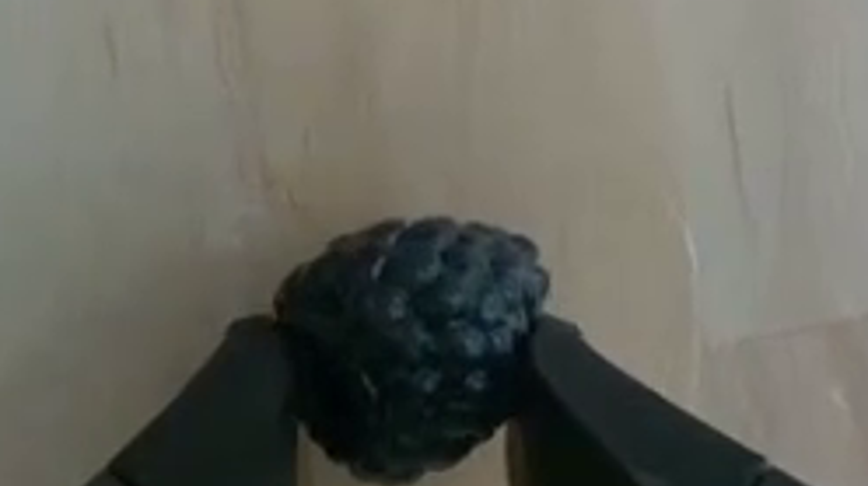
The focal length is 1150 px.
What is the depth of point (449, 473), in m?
0.120
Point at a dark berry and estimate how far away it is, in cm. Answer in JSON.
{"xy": [407, 309], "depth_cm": 10.2}
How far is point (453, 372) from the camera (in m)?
0.100
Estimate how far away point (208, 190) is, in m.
0.122
